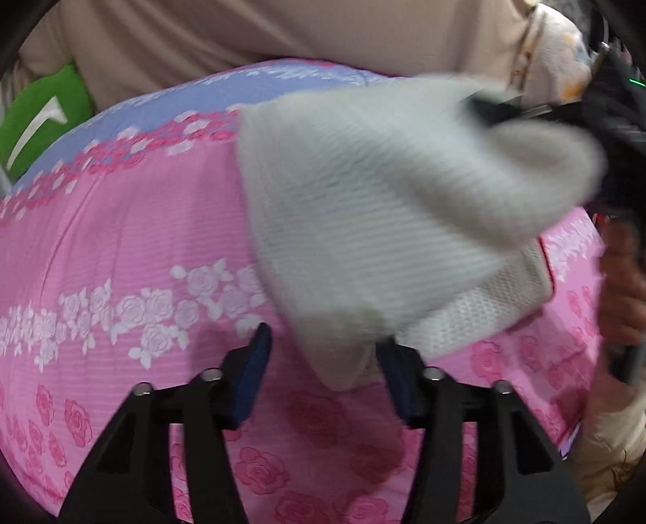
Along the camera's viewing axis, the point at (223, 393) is 0.072 meters out.
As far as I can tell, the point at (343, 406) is 0.125 meters from the camera.
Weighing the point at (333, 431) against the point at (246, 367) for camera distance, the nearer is the point at (246, 367).
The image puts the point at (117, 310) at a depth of 0.137 meters.
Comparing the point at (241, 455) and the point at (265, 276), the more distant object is the point at (265, 276).
